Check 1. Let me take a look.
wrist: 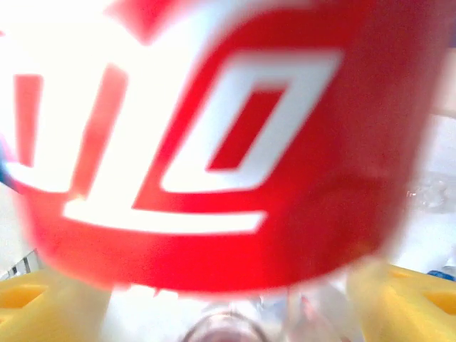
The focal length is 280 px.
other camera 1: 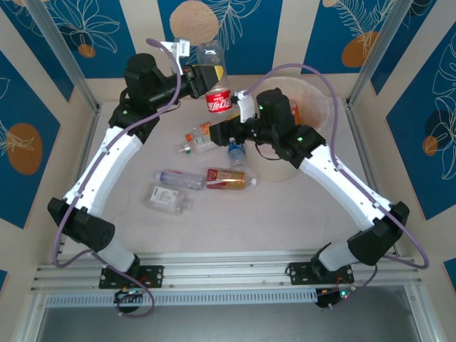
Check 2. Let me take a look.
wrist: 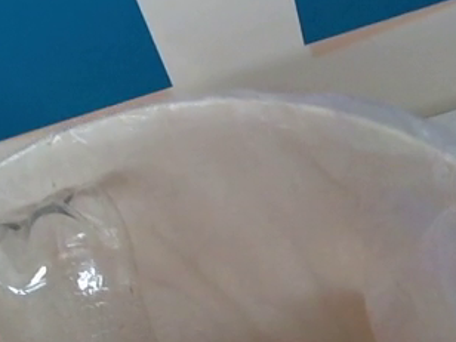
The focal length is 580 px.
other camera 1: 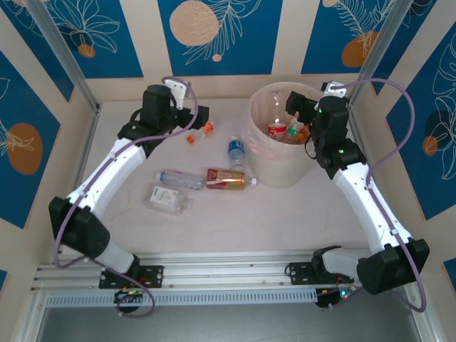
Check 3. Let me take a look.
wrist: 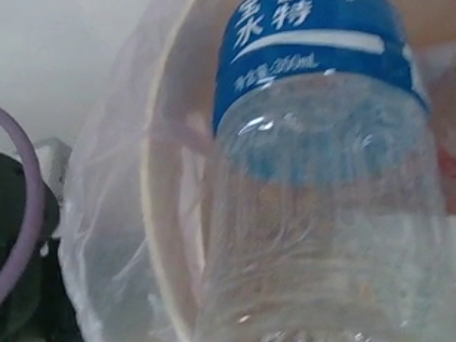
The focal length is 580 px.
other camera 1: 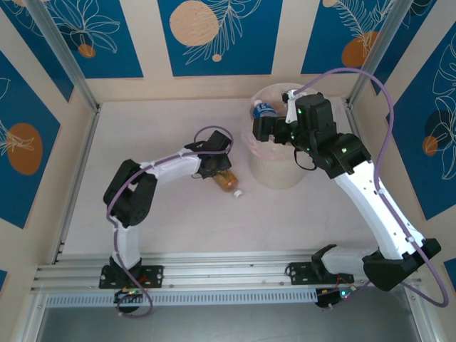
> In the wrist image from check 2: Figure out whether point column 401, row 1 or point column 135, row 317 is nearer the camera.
point column 135, row 317
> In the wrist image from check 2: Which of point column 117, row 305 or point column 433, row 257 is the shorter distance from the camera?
point column 433, row 257
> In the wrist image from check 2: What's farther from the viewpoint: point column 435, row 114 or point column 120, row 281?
point column 435, row 114
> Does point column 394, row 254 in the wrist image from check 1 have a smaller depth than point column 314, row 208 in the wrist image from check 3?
no
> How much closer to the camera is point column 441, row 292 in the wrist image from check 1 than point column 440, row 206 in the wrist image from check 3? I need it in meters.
0.090
